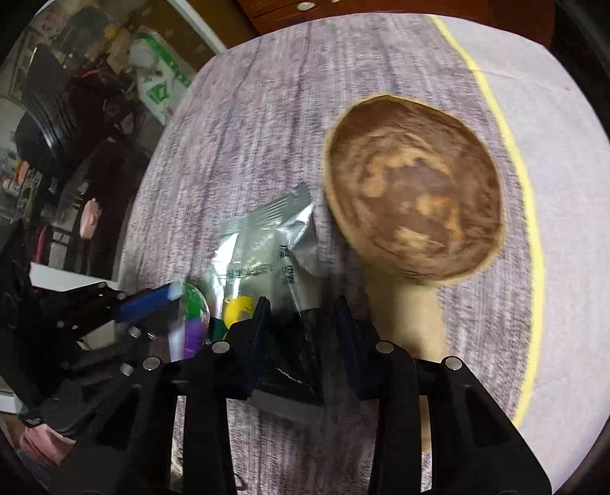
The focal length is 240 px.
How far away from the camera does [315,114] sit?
167 millimetres

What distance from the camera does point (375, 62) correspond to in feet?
0.528

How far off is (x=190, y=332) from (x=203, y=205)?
4.33 inches

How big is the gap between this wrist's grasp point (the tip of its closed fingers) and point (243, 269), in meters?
0.043

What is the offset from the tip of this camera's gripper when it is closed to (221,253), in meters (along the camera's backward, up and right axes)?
(-0.017, 0.032, -0.053)

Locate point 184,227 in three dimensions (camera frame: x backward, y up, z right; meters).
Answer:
(-0.189, 0.017, -0.103)

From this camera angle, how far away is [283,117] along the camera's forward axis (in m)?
0.178

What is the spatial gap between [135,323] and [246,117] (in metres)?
0.200

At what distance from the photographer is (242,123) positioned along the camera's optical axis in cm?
19.7

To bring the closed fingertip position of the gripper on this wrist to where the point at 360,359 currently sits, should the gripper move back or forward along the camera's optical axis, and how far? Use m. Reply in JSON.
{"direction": "back", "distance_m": 0.056}

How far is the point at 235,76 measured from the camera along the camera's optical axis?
232mm

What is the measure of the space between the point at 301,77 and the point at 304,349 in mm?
229

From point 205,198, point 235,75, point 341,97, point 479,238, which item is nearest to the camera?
point 479,238

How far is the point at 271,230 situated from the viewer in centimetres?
12.7

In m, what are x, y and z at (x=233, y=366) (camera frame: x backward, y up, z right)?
(-0.072, -0.042, -0.024)

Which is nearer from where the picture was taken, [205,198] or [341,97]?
[341,97]

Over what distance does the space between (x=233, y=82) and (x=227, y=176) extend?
6.00 inches

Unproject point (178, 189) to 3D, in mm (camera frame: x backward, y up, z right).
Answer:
(-206, 57, -122)

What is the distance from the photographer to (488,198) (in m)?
0.098

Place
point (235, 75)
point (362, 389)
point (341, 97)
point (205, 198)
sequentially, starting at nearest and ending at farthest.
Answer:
point (362, 389), point (341, 97), point (205, 198), point (235, 75)

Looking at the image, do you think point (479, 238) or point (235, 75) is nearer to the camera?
point (479, 238)

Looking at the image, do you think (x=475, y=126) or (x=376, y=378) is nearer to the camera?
(x=376, y=378)

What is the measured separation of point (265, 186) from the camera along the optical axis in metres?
0.166

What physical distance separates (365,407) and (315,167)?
0.156 meters

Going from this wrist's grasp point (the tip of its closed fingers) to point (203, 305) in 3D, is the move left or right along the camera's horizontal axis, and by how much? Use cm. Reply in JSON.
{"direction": "left", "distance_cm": 6.1}

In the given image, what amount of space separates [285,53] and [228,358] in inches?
12.00

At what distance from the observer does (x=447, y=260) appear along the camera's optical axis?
0.333 feet
